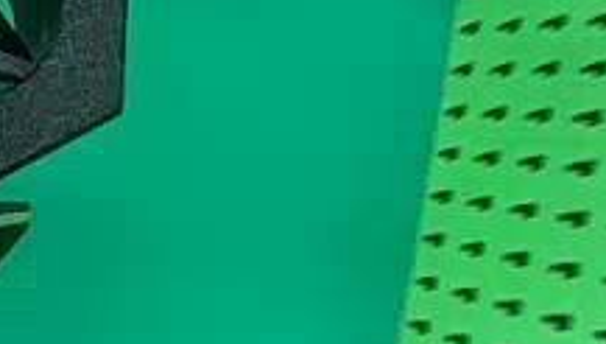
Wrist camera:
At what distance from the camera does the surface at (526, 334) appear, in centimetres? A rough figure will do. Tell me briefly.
The depth of the surface at (526, 334) is 62 centimetres.
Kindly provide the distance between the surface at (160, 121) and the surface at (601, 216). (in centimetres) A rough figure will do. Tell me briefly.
The straight-line distance between the surface at (160, 121) and the surface at (601, 216) is 44 centimetres.
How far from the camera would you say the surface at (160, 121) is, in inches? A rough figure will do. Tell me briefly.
Seen from the camera, the surface at (160, 121) lies at a depth of 25 inches.
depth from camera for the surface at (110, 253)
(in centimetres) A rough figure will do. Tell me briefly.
The surface at (110, 253) has a depth from the camera of 62 centimetres.
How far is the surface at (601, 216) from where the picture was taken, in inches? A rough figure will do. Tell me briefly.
In camera coordinates, the surface at (601, 216) has a depth of 23 inches.
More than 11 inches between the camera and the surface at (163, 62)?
yes
